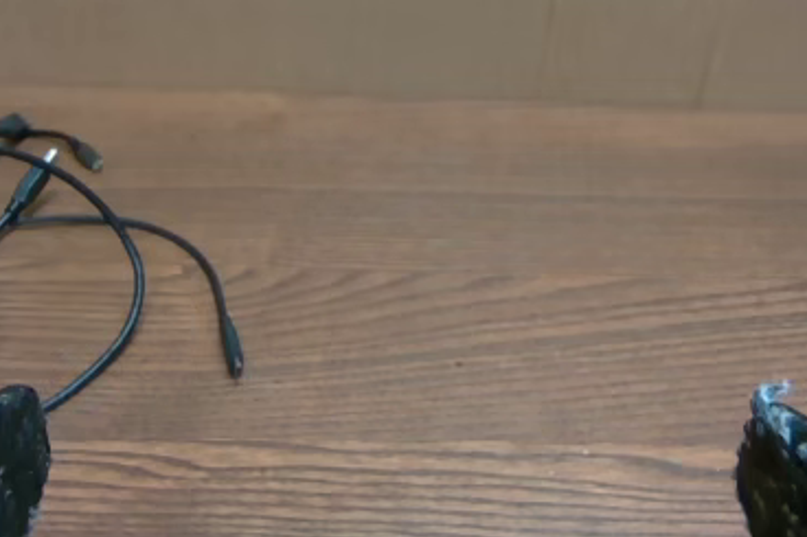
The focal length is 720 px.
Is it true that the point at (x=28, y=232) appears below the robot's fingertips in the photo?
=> no
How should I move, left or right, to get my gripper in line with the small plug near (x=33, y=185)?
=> left
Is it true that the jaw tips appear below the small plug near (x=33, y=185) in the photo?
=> yes
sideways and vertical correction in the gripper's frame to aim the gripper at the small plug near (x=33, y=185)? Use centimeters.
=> 23.2 centimeters to the left; 12.6 centimeters down
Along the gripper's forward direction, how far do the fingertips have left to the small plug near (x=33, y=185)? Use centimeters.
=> 32.6 centimeters
